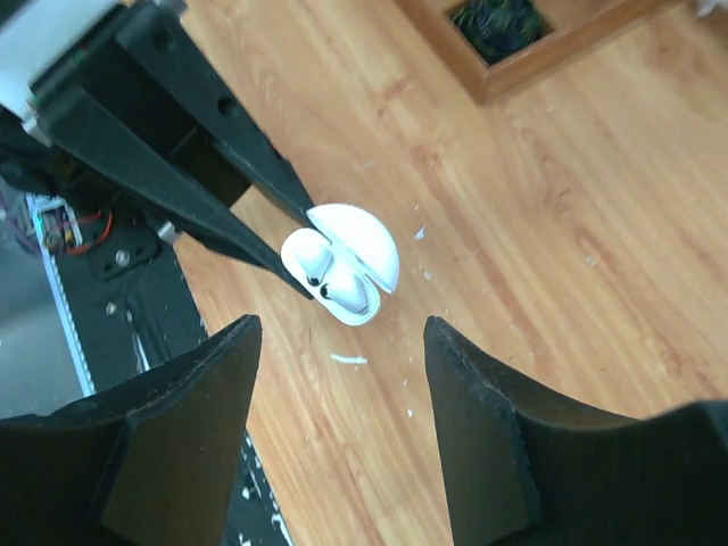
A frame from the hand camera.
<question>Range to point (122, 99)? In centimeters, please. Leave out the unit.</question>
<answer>17.0</answer>
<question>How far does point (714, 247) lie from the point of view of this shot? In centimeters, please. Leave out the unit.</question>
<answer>40.3</answer>
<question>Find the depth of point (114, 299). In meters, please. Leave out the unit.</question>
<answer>0.436</answer>
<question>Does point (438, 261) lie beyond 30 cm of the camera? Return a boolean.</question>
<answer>true</answer>
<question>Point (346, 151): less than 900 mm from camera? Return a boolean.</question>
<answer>true</answer>
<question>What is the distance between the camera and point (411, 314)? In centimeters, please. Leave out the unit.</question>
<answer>41.1</answer>
